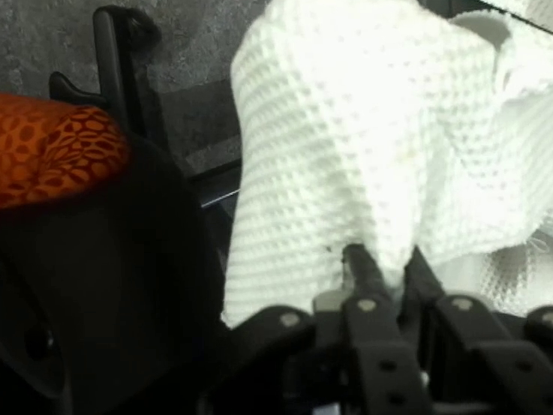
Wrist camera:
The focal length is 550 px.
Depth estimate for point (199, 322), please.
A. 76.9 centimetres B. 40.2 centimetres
B
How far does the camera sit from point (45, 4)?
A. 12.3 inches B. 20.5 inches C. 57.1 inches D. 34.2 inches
D
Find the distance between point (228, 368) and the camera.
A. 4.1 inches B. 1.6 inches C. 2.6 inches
A
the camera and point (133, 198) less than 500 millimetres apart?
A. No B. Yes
B
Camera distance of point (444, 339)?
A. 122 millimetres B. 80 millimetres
A
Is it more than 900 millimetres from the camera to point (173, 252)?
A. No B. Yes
A
